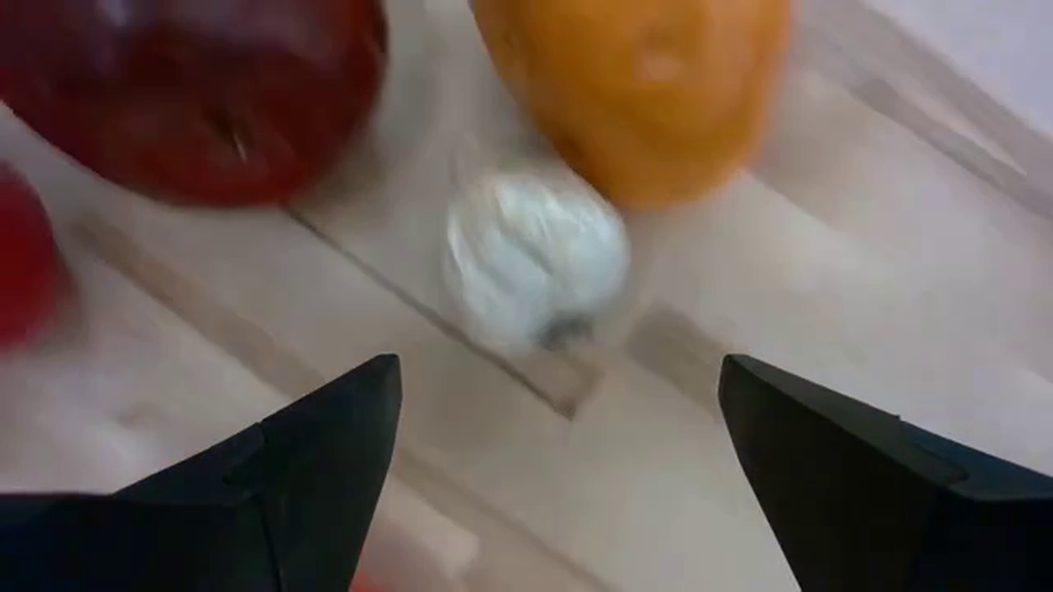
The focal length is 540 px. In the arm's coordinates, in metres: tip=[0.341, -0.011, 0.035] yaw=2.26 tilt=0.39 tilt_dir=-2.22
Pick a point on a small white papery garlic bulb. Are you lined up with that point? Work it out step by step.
Small white papery garlic bulb: at (535, 268)
Spot straight below the gripper: (575, 360)
Offset right in the image ≈ -0.009 m
Offset up in the image ≈ 0.024 m
Image right, in the arm's axes = (cos(yaw), sin(yaw)) = (cos(2.26), sin(2.26)) = (-0.636, 0.772)
Image up, in the arm's axes = (-sin(yaw), cos(yaw)) = (-0.772, -0.636)
Move = offset right · image right + offset up · image up = -0.009 · (-0.636, 0.772) + 0.024 · (-0.772, -0.636) = (-0.013, -0.022) m
New position = tip + move = (0.341, -0.011) + (-0.013, -0.022) = (0.328, -0.033) m
Distance to move = √((-0.013)² + (-0.022)²) = 0.026 m
Lined up (within 0.02 m)? 0.026 ≥ 0.02, so no
